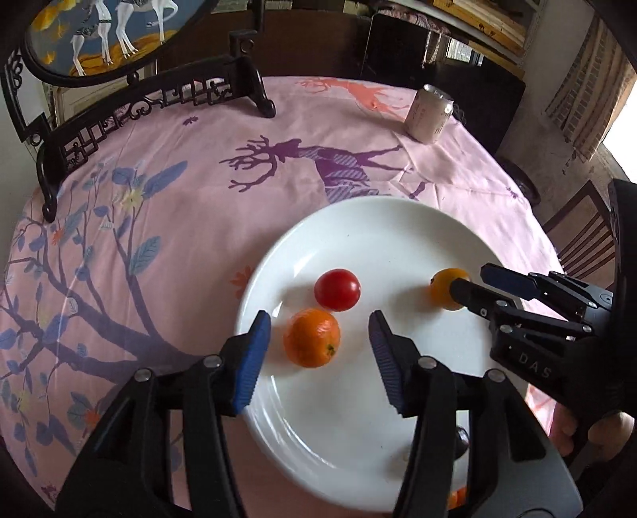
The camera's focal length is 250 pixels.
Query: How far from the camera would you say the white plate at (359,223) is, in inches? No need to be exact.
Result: approximately 8 inches
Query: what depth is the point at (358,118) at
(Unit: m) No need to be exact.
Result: approximately 0.36 meters
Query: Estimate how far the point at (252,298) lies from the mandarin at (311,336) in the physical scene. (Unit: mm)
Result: approximately 44 millimeters
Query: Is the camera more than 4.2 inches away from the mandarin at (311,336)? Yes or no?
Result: yes
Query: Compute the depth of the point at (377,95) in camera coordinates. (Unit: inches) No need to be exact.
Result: approximately 17 inches
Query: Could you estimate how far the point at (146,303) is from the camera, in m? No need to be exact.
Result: approximately 0.16 meters
